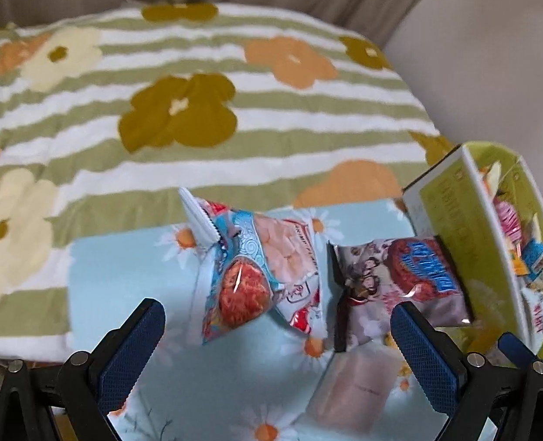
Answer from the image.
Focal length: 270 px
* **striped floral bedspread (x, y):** column 147, row 89
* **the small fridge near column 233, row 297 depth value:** No small fridge in view
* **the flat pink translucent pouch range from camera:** 18.9cm
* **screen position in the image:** No screen in this image
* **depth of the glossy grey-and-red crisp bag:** 20.3cm
